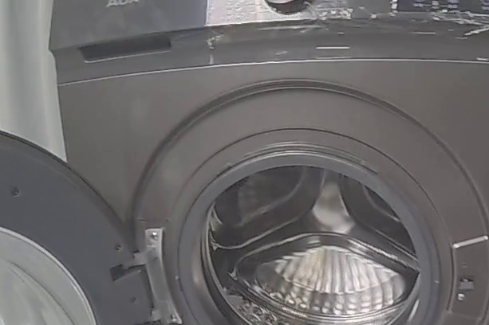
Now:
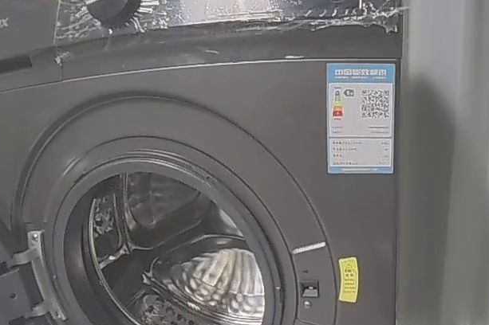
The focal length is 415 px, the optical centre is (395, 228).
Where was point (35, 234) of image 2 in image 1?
[154, 232]
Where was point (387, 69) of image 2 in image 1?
out of view
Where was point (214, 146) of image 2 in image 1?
[385, 142]
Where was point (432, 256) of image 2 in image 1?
out of view
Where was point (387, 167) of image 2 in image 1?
out of view
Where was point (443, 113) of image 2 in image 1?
out of view
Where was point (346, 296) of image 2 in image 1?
out of view
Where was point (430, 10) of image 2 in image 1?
out of view
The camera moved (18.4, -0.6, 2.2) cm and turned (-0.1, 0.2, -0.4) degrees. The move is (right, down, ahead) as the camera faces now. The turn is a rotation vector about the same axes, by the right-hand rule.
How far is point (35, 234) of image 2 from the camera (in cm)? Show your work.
In image 1: (154, 232)
Lens distortion: too large to triangulate
Depth by eye ≈ 44.9 cm
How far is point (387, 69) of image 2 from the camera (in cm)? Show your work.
In image 1: out of view, so can't triangulate
Depth by eye ≈ 39.3 cm
